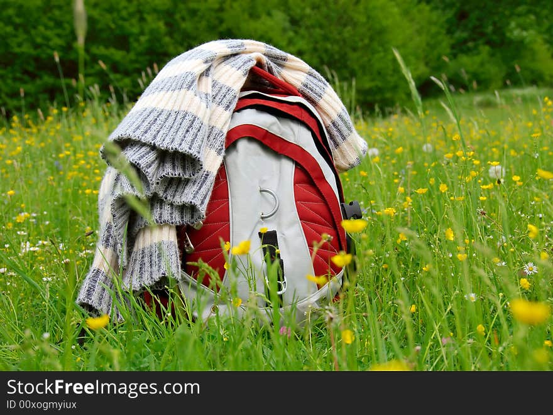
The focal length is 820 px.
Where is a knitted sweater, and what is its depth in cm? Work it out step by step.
Location: (187, 160)
Endpoints: (76, 301), (283, 52)
Span in pixels = sqrt((283 - 76)^2 + (301 - 52)^2) = 324 px
Physical span: about 61.3 cm
Depth = focal length * physical span / span in pixels = 820 * 61.3 / 324 = 155.1 cm
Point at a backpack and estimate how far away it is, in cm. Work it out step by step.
Location: (269, 213)
Endpoints: (260, 319), (290, 85)
Span in pixels = sqrt((290 - 260)^2 + (319 - 85)^2) = 236 px
Physical span: about 44.9 cm
Depth = focal length * physical span / span in pixels = 820 * 44.9 / 236 = 156.0 cm
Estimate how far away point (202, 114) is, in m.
1.553
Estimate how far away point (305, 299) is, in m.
1.511
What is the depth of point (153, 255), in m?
1.518
